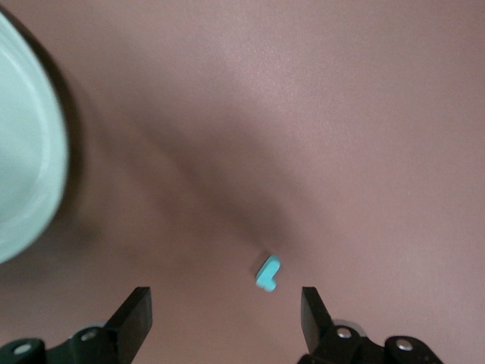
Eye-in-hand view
**To centre the green plate seen at (32, 129), which direction would be counterproductive to pan, right or left?**
right

**Would the part of the green plate seen at (32, 129) be in the half of this photo touching the neighbouring image if the neighbour went on the right?**
no

